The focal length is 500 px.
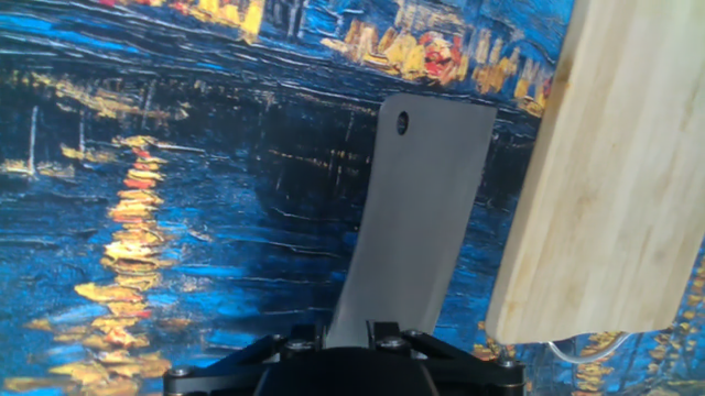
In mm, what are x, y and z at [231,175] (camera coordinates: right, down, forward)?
(-56, -8, 225)

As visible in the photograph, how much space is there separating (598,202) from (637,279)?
0.329 ft

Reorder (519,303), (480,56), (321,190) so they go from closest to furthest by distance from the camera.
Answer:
(321,190)
(480,56)
(519,303)

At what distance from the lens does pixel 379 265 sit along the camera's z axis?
0.918 ft

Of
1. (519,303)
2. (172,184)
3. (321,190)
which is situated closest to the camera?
(172,184)

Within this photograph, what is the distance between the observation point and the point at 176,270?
0.223 meters

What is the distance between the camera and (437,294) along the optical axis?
312 millimetres

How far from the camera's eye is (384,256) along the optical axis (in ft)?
0.920

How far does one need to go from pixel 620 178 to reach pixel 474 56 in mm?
157

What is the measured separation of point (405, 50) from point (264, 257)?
126 millimetres

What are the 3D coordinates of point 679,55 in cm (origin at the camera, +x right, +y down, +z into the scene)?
(22.7, -9.7, 35.0)

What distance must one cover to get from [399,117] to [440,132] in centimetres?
2.9

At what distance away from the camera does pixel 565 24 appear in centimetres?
30.6

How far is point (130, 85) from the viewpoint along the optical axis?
0.194 meters

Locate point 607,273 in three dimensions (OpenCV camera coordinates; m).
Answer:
(0.189, 0.060, 0.375)

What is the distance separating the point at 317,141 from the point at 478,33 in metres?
0.111

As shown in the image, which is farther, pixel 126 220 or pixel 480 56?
pixel 480 56

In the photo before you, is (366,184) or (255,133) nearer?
(255,133)

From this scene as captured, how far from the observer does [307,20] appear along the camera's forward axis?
0.733 feet

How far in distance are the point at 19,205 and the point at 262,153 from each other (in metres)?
0.095

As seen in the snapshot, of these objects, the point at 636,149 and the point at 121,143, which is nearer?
the point at 121,143

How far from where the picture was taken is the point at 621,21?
12.23 inches

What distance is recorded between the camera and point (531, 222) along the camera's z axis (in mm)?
319
